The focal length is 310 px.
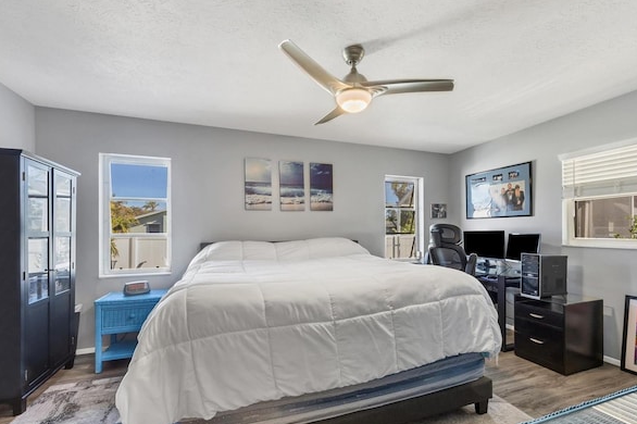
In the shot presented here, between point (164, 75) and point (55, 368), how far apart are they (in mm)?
2552

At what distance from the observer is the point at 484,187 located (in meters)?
4.25

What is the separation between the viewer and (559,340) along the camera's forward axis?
258 cm

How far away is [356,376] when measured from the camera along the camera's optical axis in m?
1.59

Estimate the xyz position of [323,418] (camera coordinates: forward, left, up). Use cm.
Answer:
(159, -3, -109)

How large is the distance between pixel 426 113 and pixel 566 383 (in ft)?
8.92

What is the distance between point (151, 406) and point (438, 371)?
1.56 m

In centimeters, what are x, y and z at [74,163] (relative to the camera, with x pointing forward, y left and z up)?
(319, 247, 49)

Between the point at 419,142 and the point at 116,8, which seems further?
the point at 419,142

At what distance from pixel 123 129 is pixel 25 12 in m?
1.64

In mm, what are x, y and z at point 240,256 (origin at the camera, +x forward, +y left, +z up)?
(3290, 827, -475)

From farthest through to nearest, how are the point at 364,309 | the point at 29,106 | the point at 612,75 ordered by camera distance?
1. the point at 29,106
2. the point at 612,75
3. the point at 364,309

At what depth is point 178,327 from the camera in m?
1.41

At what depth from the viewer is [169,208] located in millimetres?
3502

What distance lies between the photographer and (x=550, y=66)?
90.0 inches

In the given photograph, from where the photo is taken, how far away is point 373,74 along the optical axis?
2411mm

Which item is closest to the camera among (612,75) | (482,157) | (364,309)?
(364,309)

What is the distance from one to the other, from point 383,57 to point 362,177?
230 cm

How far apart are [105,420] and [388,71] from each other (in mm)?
3121

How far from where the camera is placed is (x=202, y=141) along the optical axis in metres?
3.63

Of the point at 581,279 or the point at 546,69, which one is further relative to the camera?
the point at 581,279

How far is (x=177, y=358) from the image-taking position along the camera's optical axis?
1.38 metres

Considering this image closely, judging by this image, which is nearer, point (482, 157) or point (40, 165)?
point (40, 165)
